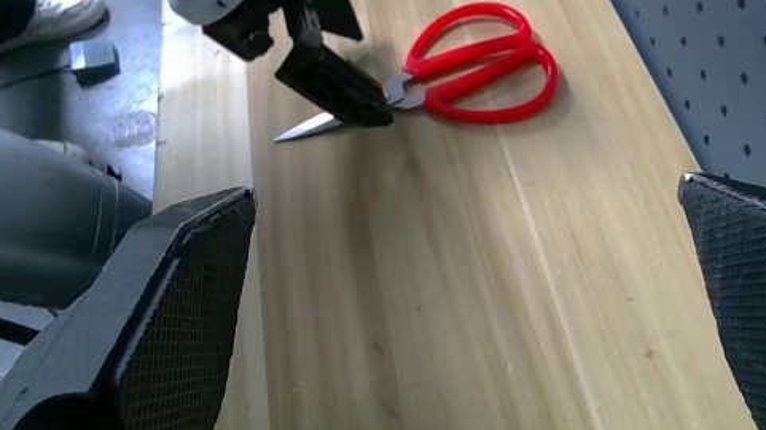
With the origin at the shoe and x increasing to the left in the image, is the scissors's x coordinate negative or positive?
Answer: Negative
If the scissors were packed so it is in the same image column as the shoe, would that mean pushing it left?
Answer: Yes
Assuming they are the same real size, which would fill less of this camera's frame, the shoe or the scissors?
Answer: The shoe
